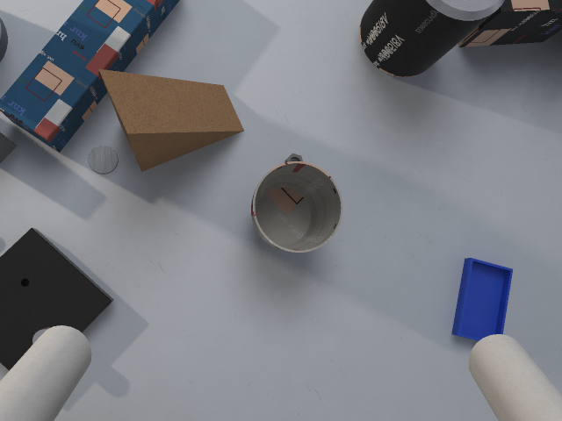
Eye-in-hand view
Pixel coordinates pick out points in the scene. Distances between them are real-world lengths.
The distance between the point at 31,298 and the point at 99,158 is 11.2 centimeters.
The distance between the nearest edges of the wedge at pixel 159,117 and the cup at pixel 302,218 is 4.9 centimeters.
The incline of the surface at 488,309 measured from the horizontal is 0°.
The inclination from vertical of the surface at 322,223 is 9°.
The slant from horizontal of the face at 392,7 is 90°.
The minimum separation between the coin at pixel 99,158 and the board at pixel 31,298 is 5.9 centimeters.
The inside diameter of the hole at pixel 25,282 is 0.6 centimeters.
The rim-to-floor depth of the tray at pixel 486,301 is 0.8 centimeters.
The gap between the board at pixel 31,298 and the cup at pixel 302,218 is 11.4 centimeters.
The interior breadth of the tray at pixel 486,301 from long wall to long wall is 3.5 centimeters.
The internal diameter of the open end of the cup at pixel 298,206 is 6.1 centimeters.
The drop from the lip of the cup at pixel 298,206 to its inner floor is 5.5 centimeters.
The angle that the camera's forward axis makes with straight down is 13°.
